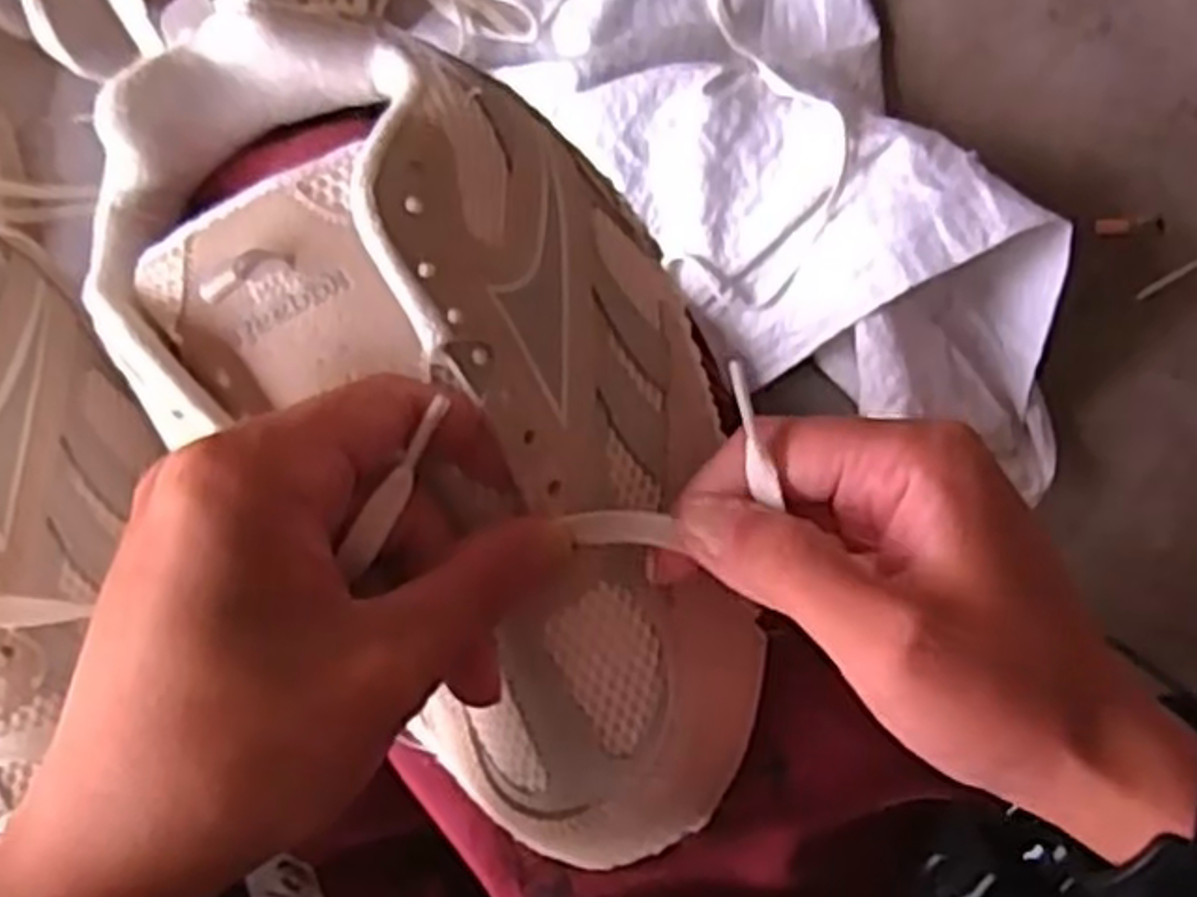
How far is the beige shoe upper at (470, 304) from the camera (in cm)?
30.4
